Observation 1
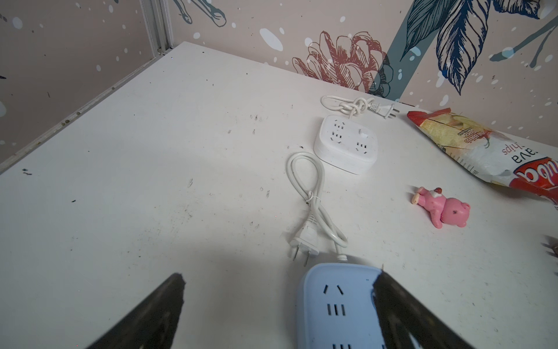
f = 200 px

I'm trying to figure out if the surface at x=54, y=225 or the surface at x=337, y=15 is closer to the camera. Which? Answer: the surface at x=54, y=225
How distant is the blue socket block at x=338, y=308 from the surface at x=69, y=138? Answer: approximately 365 mm
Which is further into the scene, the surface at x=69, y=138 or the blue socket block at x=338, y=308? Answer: the surface at x=69, y=138
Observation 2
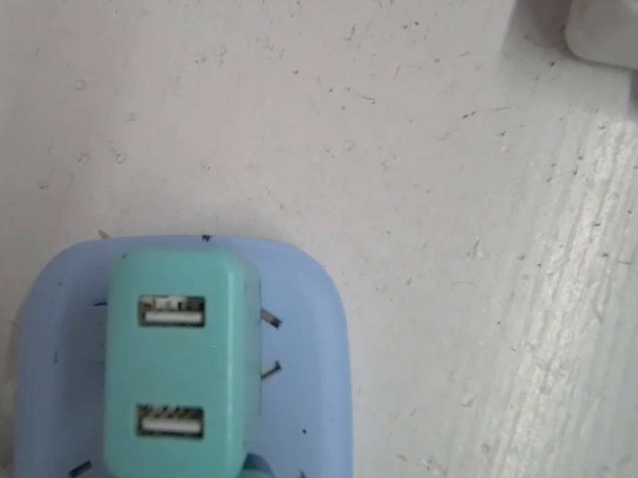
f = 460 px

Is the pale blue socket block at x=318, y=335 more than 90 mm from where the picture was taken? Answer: yep
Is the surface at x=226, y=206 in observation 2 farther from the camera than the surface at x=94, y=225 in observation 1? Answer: nope
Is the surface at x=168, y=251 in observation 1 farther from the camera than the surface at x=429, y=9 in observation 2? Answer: yep
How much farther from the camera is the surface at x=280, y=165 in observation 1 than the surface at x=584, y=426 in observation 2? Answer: 140 mm
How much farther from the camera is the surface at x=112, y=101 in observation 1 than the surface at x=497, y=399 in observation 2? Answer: 157 mm
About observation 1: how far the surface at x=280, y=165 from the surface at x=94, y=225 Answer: approximately 220 mm
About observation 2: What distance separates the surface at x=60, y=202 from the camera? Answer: approximately 155 mm
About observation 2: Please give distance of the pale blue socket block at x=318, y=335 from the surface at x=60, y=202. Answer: approximately 106 mm
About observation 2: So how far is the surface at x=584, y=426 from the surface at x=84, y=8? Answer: approximately 214 mm
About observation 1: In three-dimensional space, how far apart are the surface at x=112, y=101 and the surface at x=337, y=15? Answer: approximately 470 mm
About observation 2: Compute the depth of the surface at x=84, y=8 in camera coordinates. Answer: approximately 162 mm
